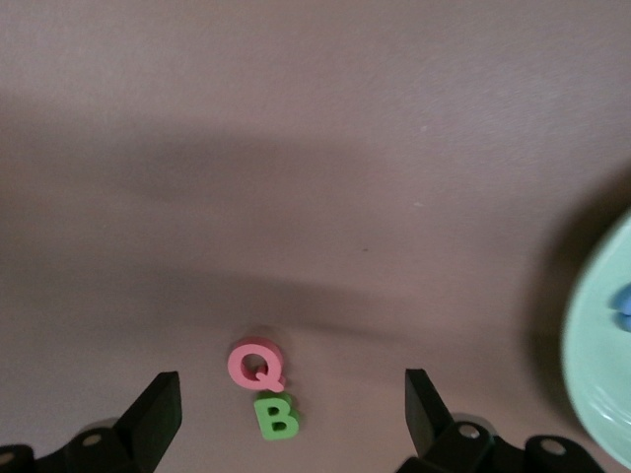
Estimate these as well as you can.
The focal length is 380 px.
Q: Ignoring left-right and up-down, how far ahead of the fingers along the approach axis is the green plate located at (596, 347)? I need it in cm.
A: 4.5
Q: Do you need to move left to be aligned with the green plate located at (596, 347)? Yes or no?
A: No.
